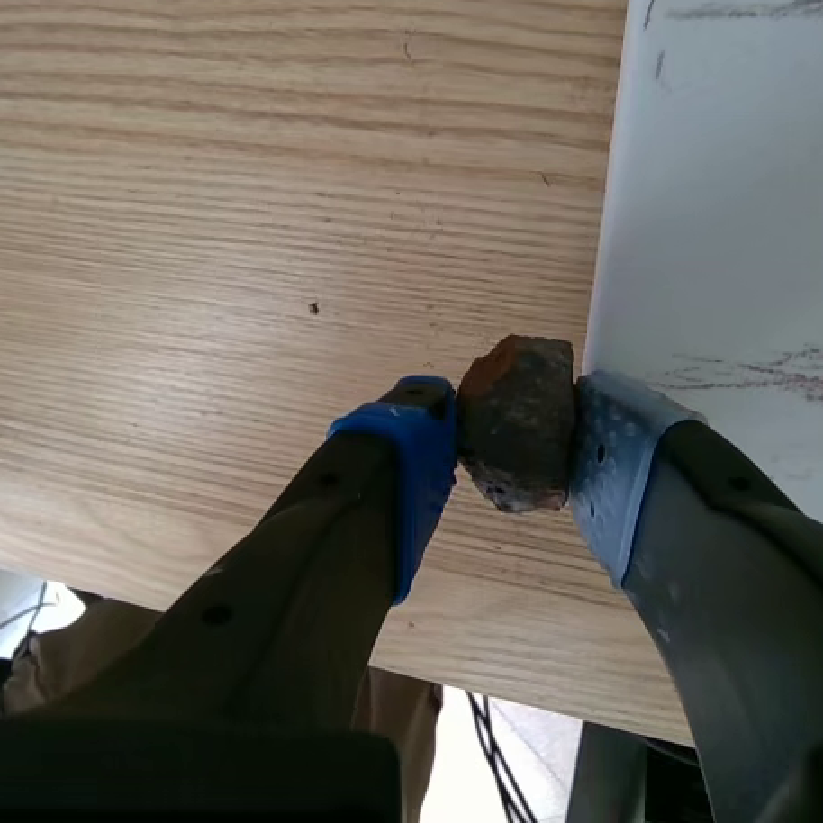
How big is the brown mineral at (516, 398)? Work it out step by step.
Actual span ≈ 3.4 cm
Opposite edges: (516, 335), (516, 512)
Apparent span = 512 - 335 = 177 px
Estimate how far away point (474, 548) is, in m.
0.15
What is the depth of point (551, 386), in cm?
12.4
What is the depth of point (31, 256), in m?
0.15
